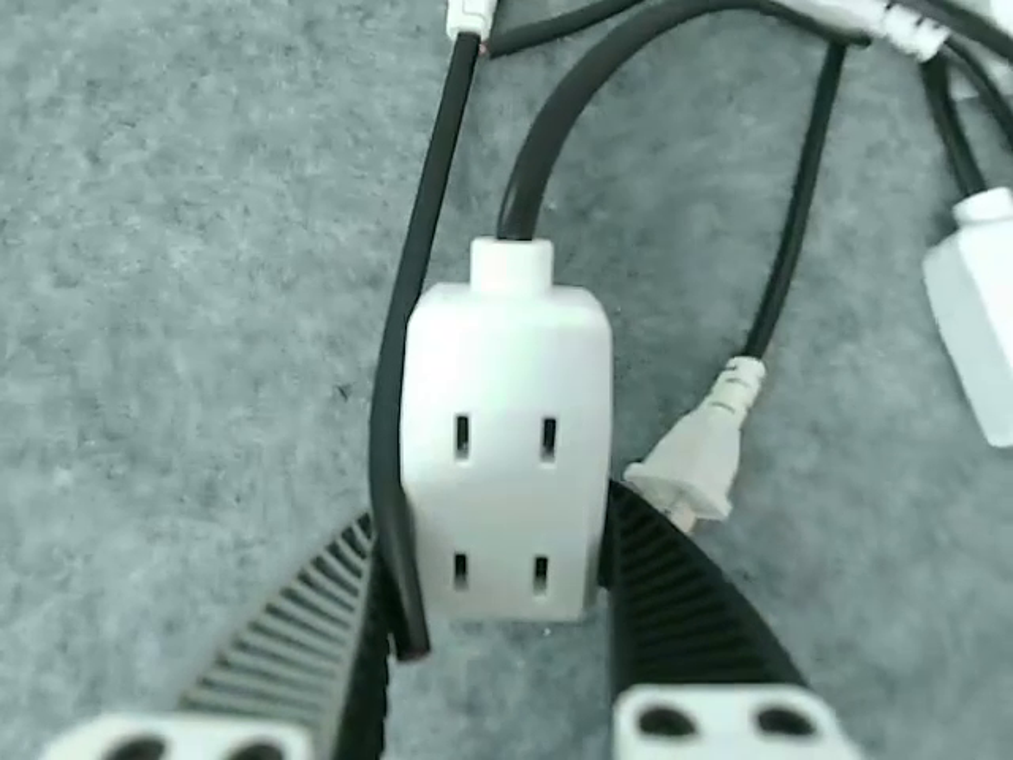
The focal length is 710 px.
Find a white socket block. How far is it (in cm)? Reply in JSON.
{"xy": [508, 355], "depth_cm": 10.5}
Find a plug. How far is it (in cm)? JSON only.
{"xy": [687, 474], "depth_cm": 14.6}
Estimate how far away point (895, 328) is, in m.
0.172
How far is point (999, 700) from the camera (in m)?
0.170
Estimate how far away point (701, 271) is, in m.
0.170
